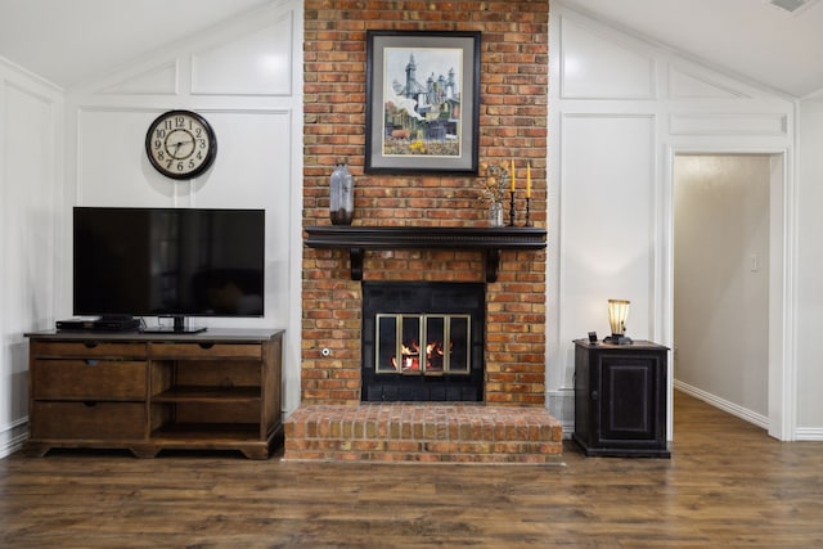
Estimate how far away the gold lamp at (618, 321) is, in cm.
358.6
